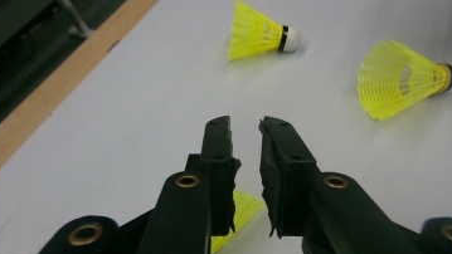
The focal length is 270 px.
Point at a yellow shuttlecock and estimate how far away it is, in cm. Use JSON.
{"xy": [401, 78], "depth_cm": 24.5}
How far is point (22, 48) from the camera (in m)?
1.49
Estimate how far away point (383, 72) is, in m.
0.25
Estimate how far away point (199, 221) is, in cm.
6.2
